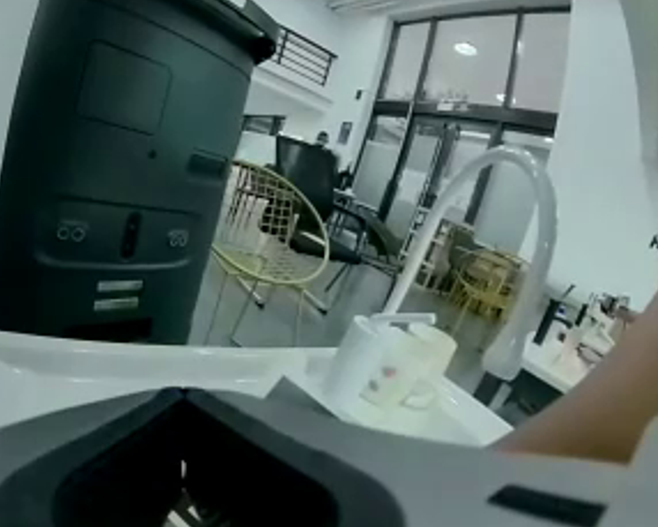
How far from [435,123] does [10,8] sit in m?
6.307

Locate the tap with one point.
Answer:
(539, 233)

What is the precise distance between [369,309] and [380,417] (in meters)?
2.200

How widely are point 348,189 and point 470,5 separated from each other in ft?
12.088

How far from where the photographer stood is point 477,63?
17.183 ft

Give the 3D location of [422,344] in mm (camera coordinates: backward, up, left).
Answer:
(-563, -121, -144)

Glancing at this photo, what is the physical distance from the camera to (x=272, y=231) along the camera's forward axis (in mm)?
1990

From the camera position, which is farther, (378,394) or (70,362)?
(378,394)

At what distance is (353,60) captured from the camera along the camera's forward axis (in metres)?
6.338

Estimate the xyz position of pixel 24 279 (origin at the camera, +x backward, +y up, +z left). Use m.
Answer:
(-0.403, -0.040, 0.465)

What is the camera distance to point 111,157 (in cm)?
45.4

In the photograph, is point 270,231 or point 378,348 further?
point 270,231

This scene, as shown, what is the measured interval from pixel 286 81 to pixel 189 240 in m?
6.449

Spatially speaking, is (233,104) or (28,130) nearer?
(28,130)

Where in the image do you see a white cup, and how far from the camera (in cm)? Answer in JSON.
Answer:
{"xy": [396, 362], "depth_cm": 49.4}

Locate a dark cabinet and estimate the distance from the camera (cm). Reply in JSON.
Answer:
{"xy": [127, 166], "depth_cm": 48.6}

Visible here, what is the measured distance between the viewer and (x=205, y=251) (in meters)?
0.764

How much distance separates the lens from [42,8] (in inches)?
11.23

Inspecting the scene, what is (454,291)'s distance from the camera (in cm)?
415.6

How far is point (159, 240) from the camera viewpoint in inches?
24.02
